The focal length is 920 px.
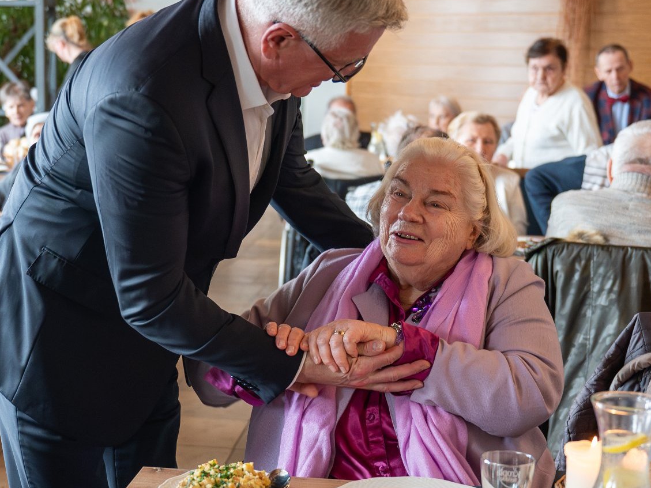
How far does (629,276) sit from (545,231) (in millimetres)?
1447

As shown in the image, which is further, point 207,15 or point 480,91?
point 480,91

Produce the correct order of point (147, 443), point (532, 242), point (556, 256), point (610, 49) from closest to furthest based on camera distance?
point (147, 443) < point (556, 256) < point (532, 242) < point (610, 49)

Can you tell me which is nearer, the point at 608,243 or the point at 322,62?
the point at 322,62

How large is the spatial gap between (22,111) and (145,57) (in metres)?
6.24

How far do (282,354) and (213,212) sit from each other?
0.29m

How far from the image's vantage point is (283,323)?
6.76 ft

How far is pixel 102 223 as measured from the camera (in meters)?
1.51

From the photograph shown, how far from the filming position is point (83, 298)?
171 cm

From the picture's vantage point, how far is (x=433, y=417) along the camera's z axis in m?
1.77

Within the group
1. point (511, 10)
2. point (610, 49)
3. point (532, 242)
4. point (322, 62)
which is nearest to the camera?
point (322, 62)

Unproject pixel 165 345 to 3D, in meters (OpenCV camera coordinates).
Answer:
(-0.27, 0.17, 1.59)

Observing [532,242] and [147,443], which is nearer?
[147,443]

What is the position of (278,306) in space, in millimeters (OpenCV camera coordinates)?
(-104, 141, 2089)

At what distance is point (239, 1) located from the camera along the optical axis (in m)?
1.56

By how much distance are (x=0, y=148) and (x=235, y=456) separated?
469 cm

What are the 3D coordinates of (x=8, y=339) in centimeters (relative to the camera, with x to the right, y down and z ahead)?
(-58, 17, 174)

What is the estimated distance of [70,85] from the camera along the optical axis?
1.64m

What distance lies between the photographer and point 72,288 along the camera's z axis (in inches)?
66.7

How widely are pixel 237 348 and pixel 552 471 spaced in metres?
0.73

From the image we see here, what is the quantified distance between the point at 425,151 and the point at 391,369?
0.54 m

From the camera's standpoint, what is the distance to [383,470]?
184 centimetres

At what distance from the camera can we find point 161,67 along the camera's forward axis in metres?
1.49
